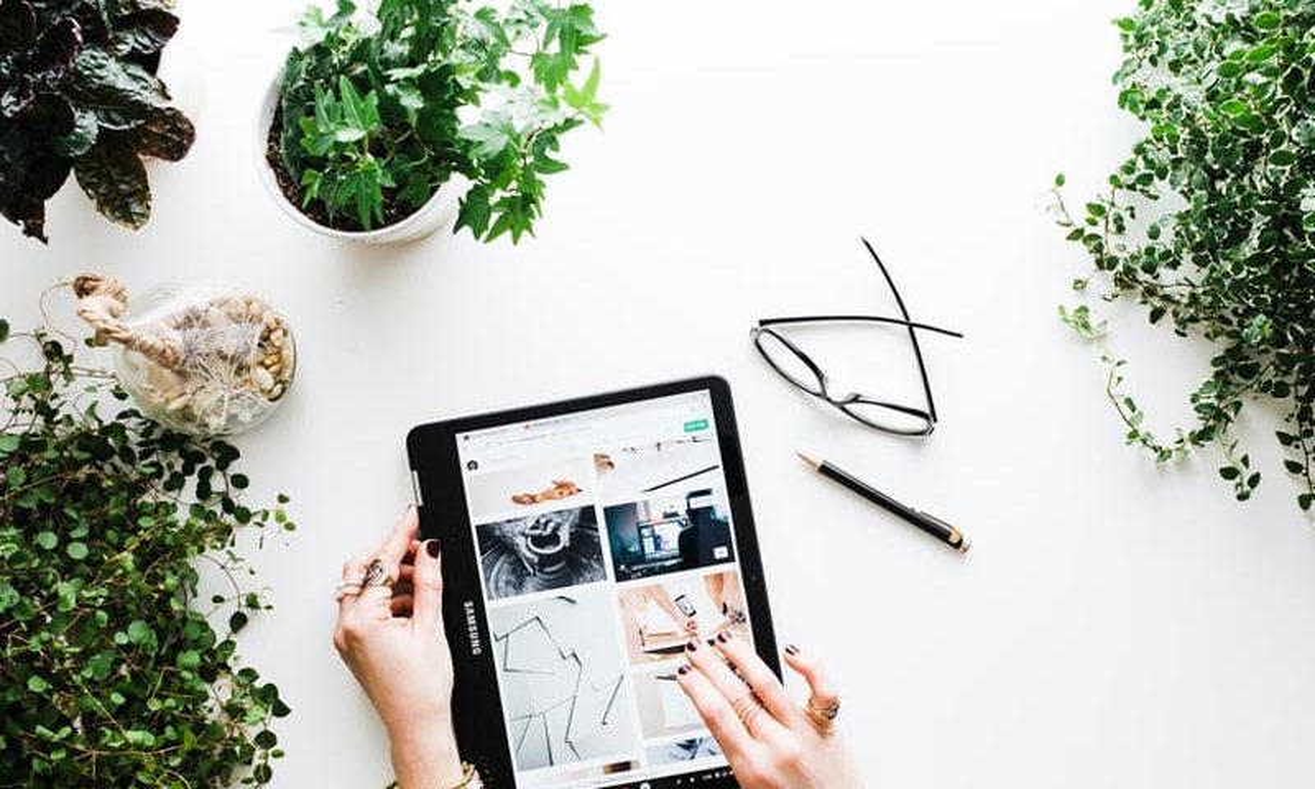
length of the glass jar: 146 mm.
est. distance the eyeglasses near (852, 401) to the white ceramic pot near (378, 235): 333 mm.
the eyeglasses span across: 133 mm.
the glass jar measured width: 97 mm.
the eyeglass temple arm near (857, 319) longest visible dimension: 139 mm.
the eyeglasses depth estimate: 1174 mm.
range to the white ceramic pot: 1114 mm.
